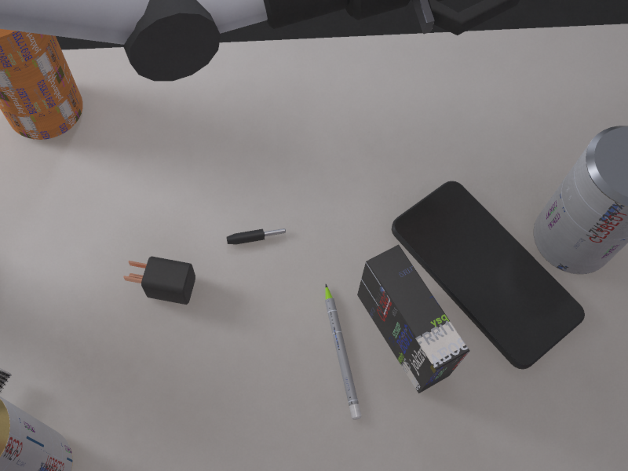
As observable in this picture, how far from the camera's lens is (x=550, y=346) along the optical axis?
1.770 ft

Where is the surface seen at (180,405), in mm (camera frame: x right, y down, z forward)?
(-98, 125, 518)

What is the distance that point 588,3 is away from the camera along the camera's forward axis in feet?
5.987

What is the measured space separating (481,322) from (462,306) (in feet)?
0.061

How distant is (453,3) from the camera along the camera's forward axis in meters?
1.808

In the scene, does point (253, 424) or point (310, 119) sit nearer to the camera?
point (253, 424)

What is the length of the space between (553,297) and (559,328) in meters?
0.025

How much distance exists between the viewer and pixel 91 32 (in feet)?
1.437

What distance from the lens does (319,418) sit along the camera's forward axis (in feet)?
1.699

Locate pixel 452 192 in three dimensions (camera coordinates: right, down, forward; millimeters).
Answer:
(116, -36, 594)

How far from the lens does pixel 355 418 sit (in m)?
0.513

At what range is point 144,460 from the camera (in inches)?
19.71

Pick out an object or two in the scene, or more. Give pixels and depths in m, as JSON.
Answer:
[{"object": "plug", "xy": [252, 235], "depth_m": 0.570}, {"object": "can", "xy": [588, 208], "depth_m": 0.494}, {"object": "charger", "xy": [165, 279], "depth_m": 0.528}, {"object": "box", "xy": [410, 319], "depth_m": 0.481}]

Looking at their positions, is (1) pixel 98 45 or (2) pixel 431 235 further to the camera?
(1) pixel 98 45

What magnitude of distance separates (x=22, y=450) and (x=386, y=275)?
0.253 metres

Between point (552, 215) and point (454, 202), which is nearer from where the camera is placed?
point (552, 215)

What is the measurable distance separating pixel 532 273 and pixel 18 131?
44.4 centimetres

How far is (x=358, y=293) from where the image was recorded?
0.555 m
